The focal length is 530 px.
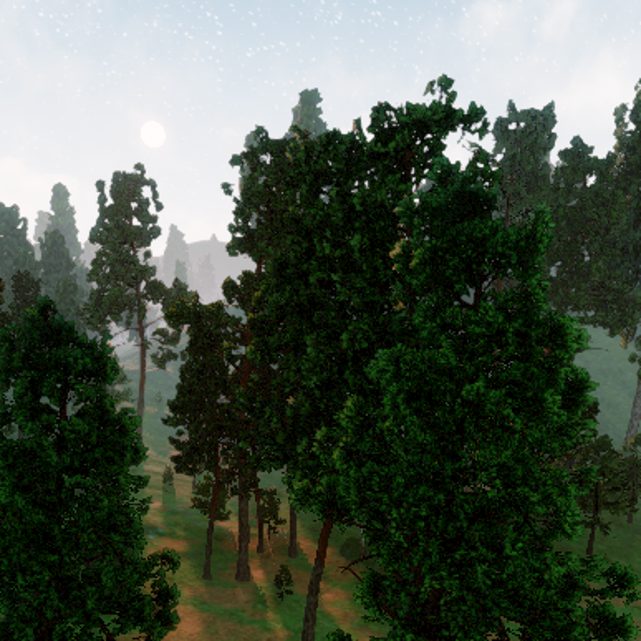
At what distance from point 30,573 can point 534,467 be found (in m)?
15.7

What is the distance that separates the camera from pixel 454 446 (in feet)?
52.0

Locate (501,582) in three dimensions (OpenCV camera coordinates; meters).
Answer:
(5.95, 8.70, 16.89)

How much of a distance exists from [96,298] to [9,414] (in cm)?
5765

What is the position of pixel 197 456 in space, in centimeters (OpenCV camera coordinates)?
(-1058, 1173, 4362)

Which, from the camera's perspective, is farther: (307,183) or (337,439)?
(307,183)

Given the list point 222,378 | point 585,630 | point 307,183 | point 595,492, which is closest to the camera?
point 585,630

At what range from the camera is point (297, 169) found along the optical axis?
109 ft

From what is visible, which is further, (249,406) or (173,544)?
(173,544)

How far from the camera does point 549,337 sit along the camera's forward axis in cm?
1554

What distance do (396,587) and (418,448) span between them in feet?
14.7

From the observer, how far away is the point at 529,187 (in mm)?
80472

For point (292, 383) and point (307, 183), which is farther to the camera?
point (292, 383)

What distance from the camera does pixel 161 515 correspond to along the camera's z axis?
59141mm

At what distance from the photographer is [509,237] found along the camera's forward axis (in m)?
15.8

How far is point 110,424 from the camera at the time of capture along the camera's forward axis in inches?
679

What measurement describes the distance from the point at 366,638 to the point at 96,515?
3502 cm

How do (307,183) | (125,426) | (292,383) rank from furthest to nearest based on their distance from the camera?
(292,383) → (307,183) → (125,426)

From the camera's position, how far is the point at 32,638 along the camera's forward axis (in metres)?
15.4

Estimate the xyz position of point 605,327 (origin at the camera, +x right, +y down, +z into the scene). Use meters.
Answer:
(38.15, 1.48, 74.85)

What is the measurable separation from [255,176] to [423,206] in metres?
38.1

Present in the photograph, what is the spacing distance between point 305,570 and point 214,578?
9868 mm

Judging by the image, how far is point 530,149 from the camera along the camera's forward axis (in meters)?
81.7
